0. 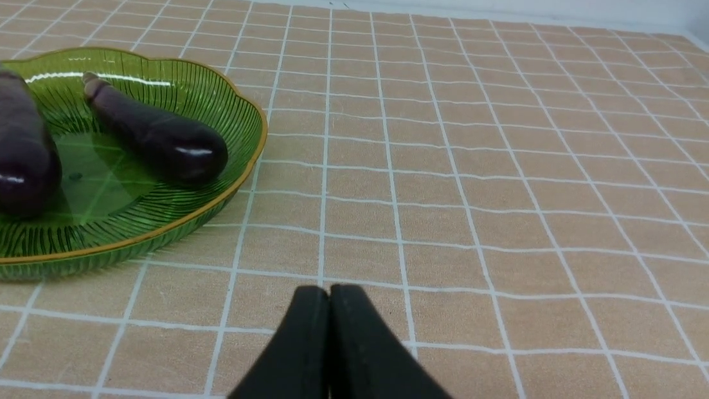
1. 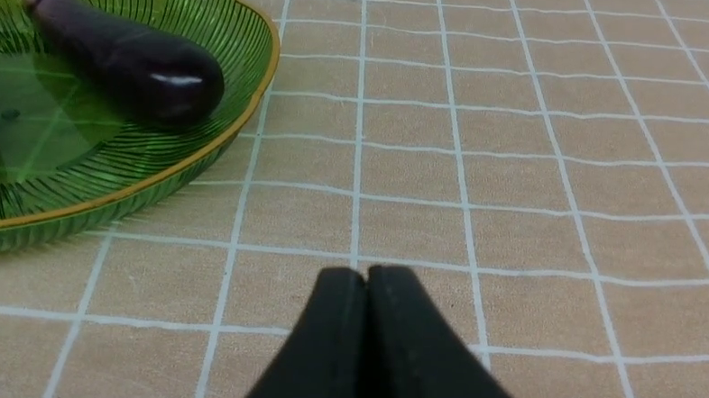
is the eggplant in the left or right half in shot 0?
left
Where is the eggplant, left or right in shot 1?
left
